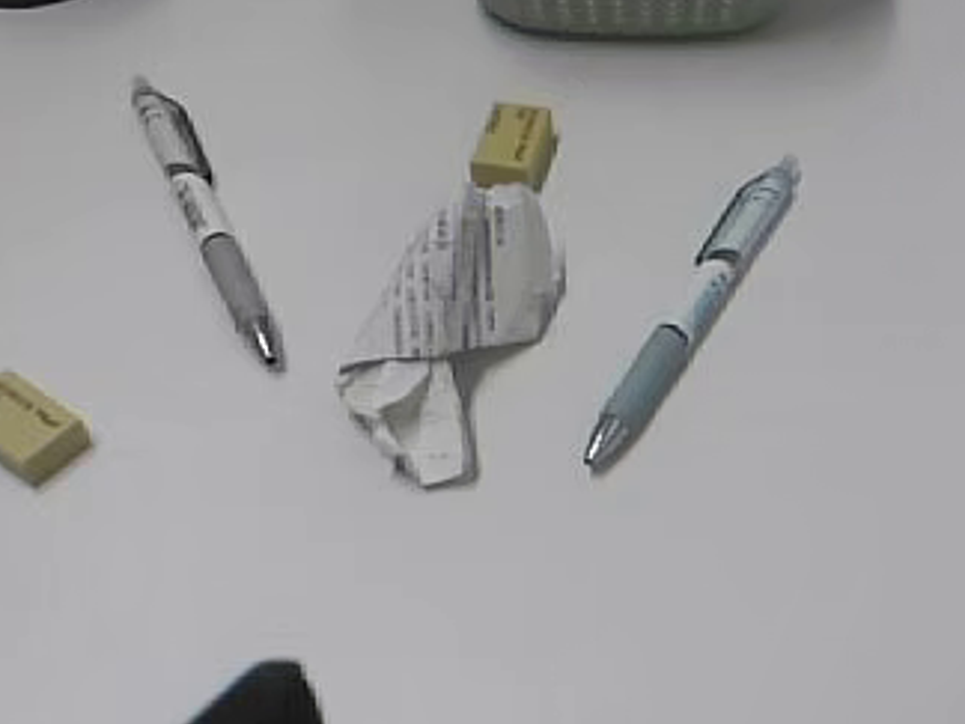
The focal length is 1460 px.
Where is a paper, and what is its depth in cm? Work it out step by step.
Location: (481, 278)
Edges: (387, 457), (527, 188)
Span in pixels = √((527 − 387)² + (457 − 188)²) = 303 px
Actual span ≈ 9.4 cm
Distance from the camera = focal length × actual span ÷ span in pixels = 1460 × 9.4 ÷ 303 = 45.3 cm
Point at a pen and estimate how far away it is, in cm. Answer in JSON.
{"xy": [758, 210], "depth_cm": 47.4}
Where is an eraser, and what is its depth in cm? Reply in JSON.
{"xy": [10, 418], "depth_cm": 41.0}
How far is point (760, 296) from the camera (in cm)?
46.0
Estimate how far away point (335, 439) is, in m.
0.42
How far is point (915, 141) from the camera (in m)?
0.51
